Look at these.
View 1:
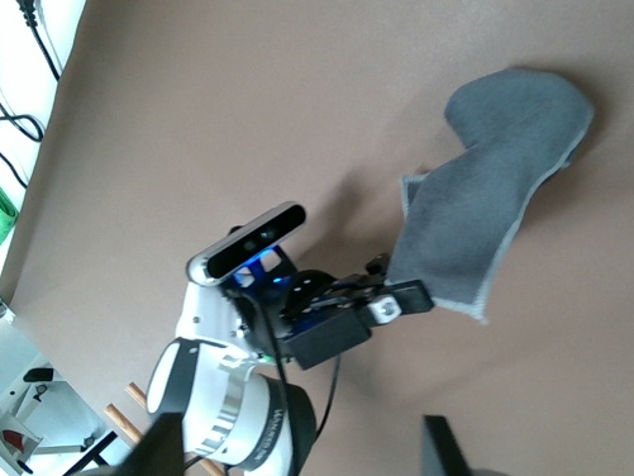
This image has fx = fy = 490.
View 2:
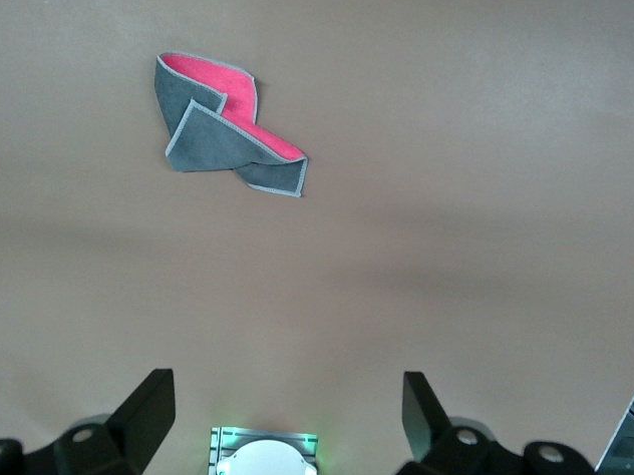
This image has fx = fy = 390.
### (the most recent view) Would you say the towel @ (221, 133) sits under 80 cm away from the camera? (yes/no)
Yes.

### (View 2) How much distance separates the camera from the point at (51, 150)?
53.1 cm.

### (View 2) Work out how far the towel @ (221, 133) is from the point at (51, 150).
24.0 cm.

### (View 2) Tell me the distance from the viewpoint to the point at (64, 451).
9.8 cm.

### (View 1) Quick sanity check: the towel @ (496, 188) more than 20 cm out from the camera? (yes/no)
Yes.

